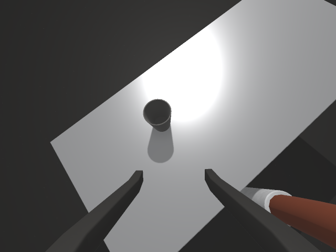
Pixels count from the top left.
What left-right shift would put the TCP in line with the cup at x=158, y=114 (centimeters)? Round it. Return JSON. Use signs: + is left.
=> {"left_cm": 4}
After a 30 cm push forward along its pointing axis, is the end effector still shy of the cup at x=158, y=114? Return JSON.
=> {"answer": true}
